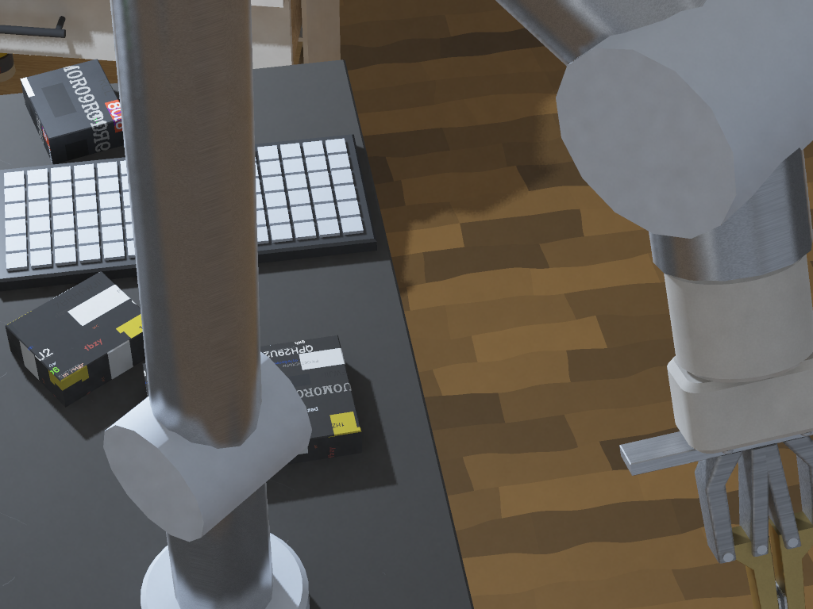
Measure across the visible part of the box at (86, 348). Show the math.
Physical size ≈ 7.9 cm
Edge pixels: (55, 297), (107, 382)
Size in the image = √((107 - 55)² + (382 - 297)²) = 100 px
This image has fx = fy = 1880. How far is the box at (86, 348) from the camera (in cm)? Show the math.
Depth = focal length × physical size / size in the image = 1880 × 7.9 / 100 = 148.5 cm
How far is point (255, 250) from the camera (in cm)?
100.2
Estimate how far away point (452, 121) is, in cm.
300.7
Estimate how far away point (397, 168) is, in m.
2.930
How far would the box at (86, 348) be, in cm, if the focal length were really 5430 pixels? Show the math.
Depth = focal length × physical size / size in the image = 5430 × 7.9 / 100 = 429.0 cm
